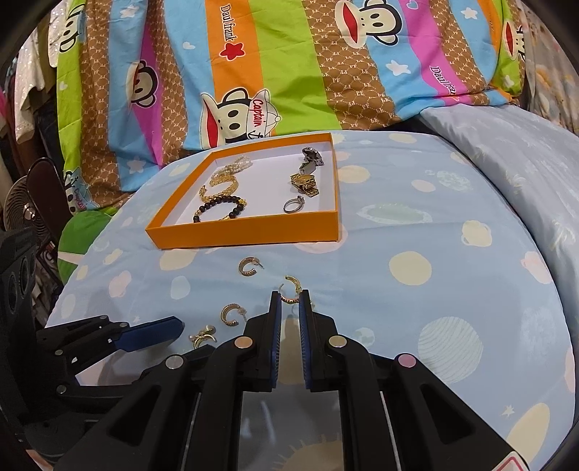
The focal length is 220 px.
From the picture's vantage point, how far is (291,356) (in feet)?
0.421

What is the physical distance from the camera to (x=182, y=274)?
200 millimetres

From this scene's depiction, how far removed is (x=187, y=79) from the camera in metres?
0.446

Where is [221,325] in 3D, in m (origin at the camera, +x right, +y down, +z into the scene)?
(-0.051, 0.060, 0.154)

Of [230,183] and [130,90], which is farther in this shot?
[130,90]

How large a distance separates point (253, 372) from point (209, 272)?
0.141 metres

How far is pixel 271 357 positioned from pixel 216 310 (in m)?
0.104

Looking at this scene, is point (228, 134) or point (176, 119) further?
point (176, 119)

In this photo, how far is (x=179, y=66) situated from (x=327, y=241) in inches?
25.91

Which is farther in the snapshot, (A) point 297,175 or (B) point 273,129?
(B) point 273,129

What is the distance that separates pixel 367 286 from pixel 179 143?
23.94 inches

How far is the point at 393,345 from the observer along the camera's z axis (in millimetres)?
118

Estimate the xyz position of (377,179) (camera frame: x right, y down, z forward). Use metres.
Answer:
(0.104, -0.077, 0.246)

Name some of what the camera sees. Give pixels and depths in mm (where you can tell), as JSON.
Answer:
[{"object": "blue sheet", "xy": [416, 232], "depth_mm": 177}, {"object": "thin gold hoop earring", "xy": [290, 292]}]

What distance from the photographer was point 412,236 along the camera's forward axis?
0.575 ft

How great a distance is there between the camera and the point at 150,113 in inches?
21.23

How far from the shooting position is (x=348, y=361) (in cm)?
6.8

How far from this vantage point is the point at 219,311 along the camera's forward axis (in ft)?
0.537
